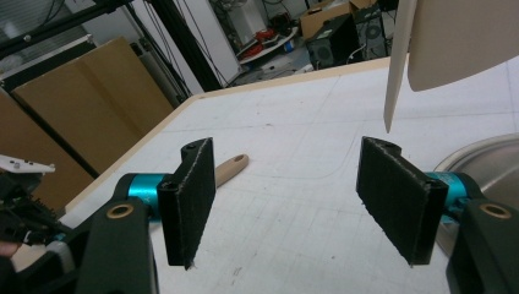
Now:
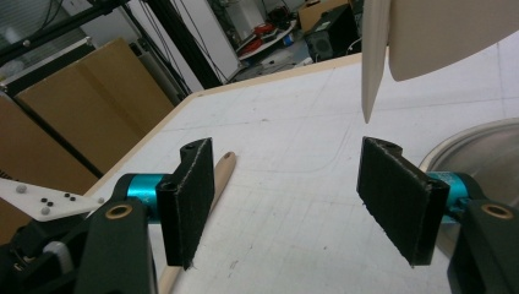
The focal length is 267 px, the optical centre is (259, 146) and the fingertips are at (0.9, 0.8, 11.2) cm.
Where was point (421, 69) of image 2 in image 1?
[439, 79]
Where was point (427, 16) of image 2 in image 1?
[449, 26]
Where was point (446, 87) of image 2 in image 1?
[455, 99]
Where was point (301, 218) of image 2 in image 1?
[308, 226]
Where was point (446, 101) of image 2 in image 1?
[455, 112]
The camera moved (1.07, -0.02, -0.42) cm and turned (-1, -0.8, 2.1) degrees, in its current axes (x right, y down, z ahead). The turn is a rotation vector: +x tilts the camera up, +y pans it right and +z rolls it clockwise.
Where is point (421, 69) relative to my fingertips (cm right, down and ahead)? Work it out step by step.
Same point in image 1: (439, 79)
Lens distortion: small
Corrected for the turn = (439, 79) rotated by (1, 0.8, -2.1) degrees = (443, 67)
Disparity in x = 443 − 421 = 22 px
Pixels from centre = 443 − 259 = 184 px
Depth = (focal length × move right − pixels from centre × move ahead) / disparity = (267 × 1.07 − 184 × (-0.42)) / 22 = (285.69 − (-77.28)) / 22 = 362.97 / 22 = 16.5 cm
Right of the camera ≈ 10.1 cm
Down from the camera ≈ -4.9 cm
From the fingertips = (right, down, depth) − fingertips = (10.1, -4.9, 16.5) − (0.9, 0.8, 11.2) = (9.2, -5.7, 5.3) cm
Between the fingers? no
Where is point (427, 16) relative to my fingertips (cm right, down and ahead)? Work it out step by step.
Same point in image 1: (449, 26)
Lens distortion: small
Corrected for the turn = (449, 26) rotated by (1, 0.8, -2.1) degrees = (452, 12)
Disparity in x = 452 − 427 = 25 px
Pixels from centre = 452 − 259 = 193 px
Depth = (focal length × move right − pixels from centre × move ahead) / disparity = (267 × 1.07 − 193 × (-0.42)) / 25 = (285.69 − (-81.06)) / 25 = 366.75 / 25 = 14.7 cm
Right of the camera ≈ 9.4 cm
Down from the camera ≈ -7.3 cm
From the fingertips = (right, down, depth) − fingertips = (9.4, -7.3, 14.7) − (0.9, 0.8, 11.2) = (8.5, -8.1, 3.5) cm
Between the fingers? no
